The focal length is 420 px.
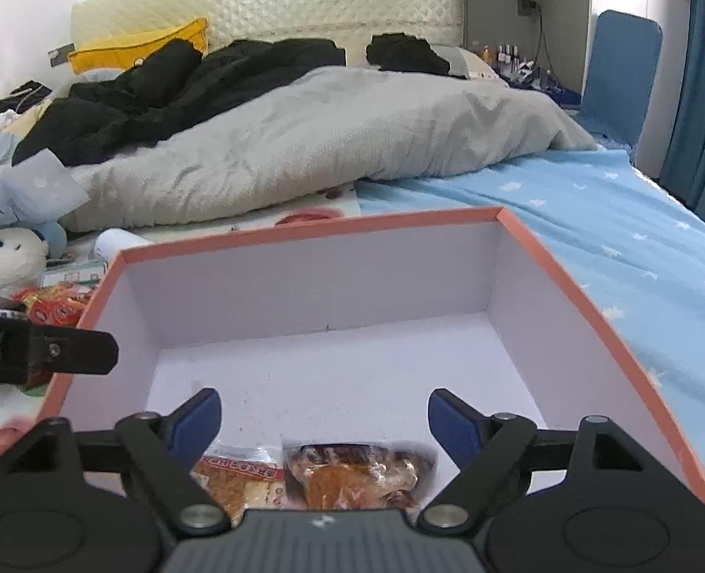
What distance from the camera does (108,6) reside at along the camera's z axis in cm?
131.9

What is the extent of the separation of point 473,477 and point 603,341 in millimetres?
200

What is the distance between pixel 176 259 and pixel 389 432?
0.222m

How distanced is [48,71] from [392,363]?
2.244 m

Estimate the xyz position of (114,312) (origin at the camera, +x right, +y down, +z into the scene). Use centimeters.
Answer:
(-18.4, 2.0, 28.6)

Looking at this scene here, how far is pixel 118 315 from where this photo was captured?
0.292 meters

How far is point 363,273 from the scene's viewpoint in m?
0.363

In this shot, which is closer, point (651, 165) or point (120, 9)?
point (120, 9)

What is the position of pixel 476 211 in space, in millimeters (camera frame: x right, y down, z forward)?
(106, -64, 342)

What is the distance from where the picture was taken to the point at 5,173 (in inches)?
14.11

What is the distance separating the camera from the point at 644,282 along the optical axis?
420mm

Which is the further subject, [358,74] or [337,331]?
[358,74]

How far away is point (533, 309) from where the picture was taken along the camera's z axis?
1.020 feet

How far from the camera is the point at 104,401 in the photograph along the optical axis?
25.1 centimetres

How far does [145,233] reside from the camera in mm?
551

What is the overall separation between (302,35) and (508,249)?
1659 millimetres

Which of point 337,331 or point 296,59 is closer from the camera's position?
point 337,331

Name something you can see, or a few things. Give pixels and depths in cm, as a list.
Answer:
- plush toy (1, 266): 37.7 cm
